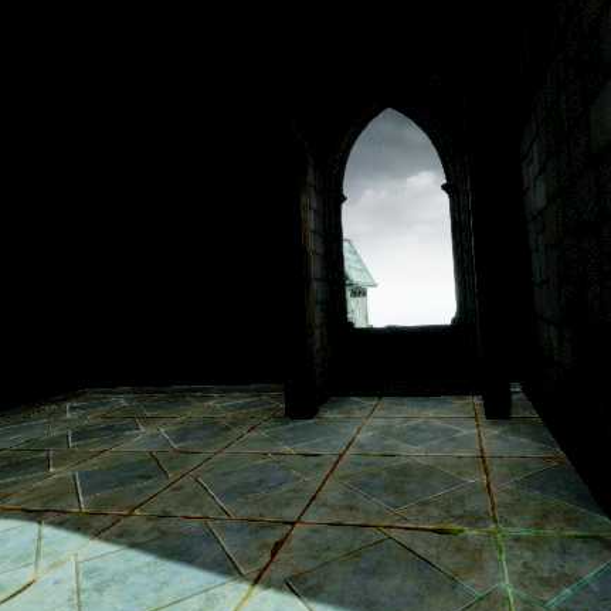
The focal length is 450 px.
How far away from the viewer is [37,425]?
6266mm

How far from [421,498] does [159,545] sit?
1.65 m

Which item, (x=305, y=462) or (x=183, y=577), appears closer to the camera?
(x=183, y=577)

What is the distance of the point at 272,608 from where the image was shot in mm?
2219

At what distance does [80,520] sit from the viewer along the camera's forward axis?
3376 mm

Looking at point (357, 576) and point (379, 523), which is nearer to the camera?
point (357, 576)

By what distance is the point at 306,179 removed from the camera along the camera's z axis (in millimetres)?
5613

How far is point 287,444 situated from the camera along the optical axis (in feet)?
15.0

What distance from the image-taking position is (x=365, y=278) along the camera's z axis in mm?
25298

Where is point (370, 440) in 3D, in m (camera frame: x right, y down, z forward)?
(0.66, 1.28, 4.45)

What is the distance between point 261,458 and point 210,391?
3.23 m

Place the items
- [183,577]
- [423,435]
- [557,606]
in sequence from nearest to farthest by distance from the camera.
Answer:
[557,606], [183,577], [423,435]

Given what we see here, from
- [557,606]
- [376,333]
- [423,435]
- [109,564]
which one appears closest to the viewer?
[557,606]

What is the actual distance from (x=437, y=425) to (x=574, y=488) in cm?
175

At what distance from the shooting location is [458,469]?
11.6ft

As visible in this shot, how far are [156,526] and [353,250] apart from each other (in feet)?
81.8

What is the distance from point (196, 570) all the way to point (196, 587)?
0.51 feet

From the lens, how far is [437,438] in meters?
4.30

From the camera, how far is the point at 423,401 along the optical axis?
5762 mm

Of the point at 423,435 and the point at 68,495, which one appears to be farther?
the point at 423,435

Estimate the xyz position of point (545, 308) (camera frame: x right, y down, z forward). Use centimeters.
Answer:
(221, 2, 392)

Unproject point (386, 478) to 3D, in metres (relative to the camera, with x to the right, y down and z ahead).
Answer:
(0.64, 1.30, 3.52)

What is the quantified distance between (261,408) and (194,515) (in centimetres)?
288
